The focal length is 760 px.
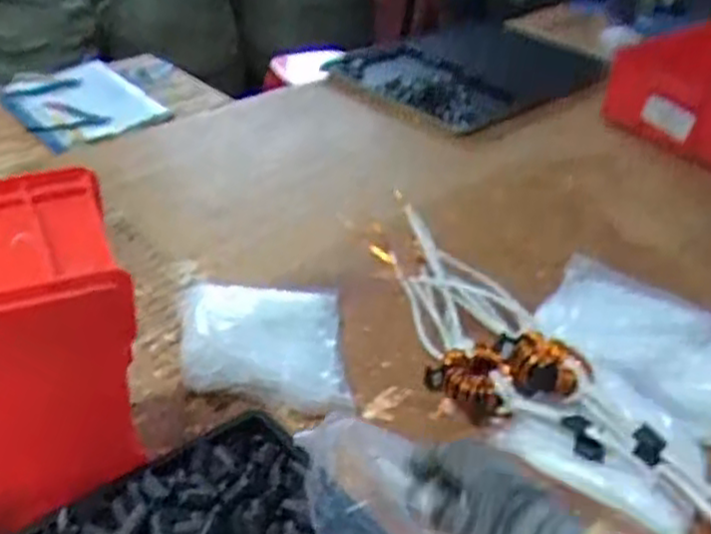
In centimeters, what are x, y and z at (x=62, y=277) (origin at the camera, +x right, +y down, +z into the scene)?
(-20.4, 0.8, 53.2)

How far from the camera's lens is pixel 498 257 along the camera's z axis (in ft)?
4.123

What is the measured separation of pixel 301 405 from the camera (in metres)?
0.826

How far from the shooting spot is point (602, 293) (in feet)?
3.435

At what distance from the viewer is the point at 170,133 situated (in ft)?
4.133

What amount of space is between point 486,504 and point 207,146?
1.036m

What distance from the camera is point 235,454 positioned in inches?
27.48

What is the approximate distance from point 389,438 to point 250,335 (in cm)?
23.9

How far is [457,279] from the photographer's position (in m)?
0.949

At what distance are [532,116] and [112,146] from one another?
1.240m

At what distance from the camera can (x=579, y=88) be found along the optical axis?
250.8 cm

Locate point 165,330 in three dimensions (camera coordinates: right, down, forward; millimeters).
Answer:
(-227, 76, 908)

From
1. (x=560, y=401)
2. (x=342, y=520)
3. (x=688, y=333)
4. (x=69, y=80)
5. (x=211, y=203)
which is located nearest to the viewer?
(x=342, y=520)

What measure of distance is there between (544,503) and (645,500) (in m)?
0.319

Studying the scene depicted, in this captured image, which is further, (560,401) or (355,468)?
(560,401)

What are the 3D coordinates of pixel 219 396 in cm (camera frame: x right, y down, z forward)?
(-14.7, 14.0, 82.7)

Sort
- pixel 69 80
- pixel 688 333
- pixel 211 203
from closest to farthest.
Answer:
pixel 688 333 → pixel 211 203 → pixel 69 80

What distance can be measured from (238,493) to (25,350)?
0.211 metres

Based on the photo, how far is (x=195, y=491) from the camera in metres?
0.638

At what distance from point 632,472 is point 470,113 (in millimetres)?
1056

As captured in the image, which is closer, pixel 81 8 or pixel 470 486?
pixel 470 486

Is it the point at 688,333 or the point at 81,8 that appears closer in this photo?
the point at 688,333

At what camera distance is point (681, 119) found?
6.179ft
